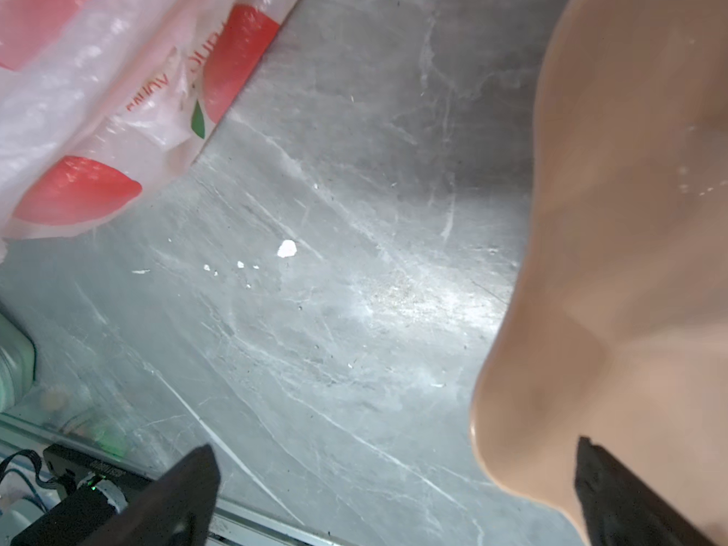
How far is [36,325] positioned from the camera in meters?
0.35

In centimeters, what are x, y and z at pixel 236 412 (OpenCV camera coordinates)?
(-8.5, 8.9, 26.4)

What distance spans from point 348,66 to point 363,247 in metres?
0.07

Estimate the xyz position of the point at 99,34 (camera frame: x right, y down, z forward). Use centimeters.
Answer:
(-6.4, -5.5, 9.2)

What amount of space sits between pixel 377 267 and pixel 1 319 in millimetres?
387

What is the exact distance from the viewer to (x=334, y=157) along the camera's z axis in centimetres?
16.8

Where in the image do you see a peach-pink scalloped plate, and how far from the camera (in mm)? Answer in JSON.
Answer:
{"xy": [726, 223], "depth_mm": 111}

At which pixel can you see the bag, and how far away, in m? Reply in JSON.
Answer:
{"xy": [46, 109], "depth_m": 0.101}

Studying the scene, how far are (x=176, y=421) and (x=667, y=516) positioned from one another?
0.32 meters

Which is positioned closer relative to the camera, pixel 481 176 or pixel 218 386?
pixel 481 176

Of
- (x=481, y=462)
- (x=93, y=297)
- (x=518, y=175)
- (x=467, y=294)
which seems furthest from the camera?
(x=93, y=297)

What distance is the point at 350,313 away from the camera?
192 millimetres

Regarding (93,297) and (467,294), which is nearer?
(467,294)

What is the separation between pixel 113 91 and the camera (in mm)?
106

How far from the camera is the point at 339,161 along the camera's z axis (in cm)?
16.8

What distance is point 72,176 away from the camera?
16.5cm

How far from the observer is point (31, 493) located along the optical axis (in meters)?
0.46

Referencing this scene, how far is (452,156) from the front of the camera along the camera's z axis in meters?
0.14

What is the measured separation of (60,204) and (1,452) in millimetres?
486
